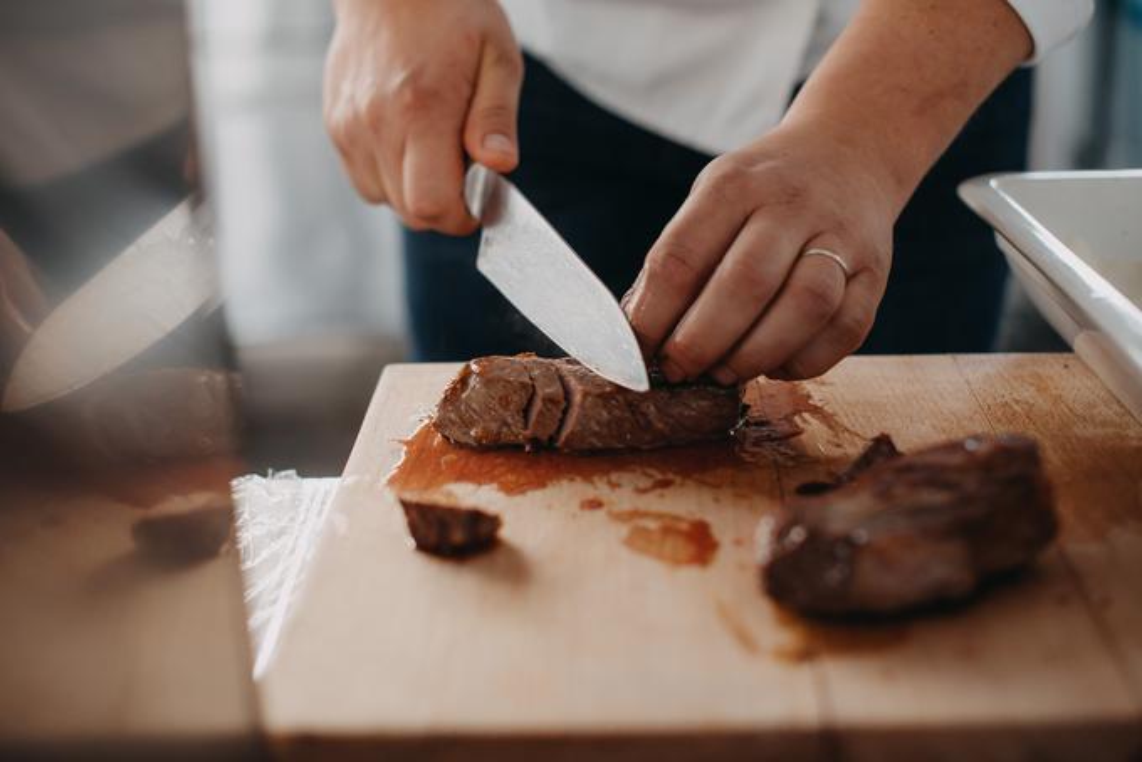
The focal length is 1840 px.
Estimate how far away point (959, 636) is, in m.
0.723
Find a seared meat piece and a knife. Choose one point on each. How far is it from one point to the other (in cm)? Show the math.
Seared meat piece: pixel (575, 408), depth ≈ 87.3 cm
Knife: pixel (550, 281), depth ≈ 88.6 cm
Offset across the image ≈ 6.2 cm
Depth offset = 88.6 - 87.3 = 1.3 cm
Straight-line distance = √(offset across the image² + depth offset²) = √(6.2² + 1.3²) = 6.3 cm
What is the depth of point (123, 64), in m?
0.597
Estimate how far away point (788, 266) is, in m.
0.849
